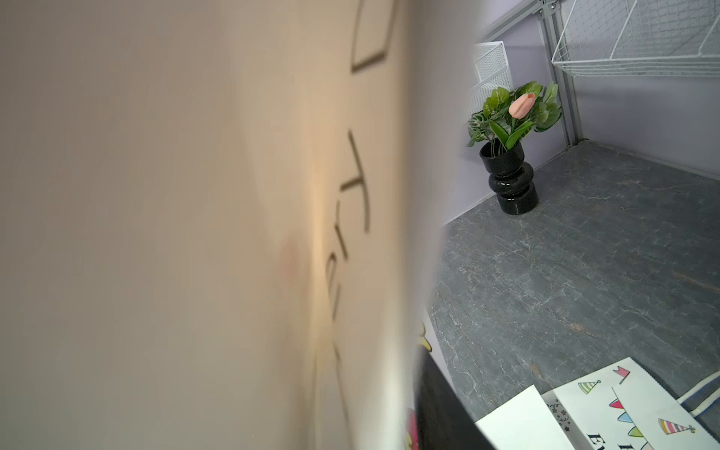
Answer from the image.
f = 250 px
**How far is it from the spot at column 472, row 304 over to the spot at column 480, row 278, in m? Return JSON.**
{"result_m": 0.068}

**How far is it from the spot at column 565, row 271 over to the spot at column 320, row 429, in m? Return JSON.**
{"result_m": 0.596}

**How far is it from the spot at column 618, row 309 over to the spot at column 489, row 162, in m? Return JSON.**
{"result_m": 0.351}

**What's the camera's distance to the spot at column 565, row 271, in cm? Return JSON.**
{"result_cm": 50.4}

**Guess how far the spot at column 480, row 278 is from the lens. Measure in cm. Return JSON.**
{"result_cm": 60.2}

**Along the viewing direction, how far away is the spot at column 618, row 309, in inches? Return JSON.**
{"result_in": 16.4}

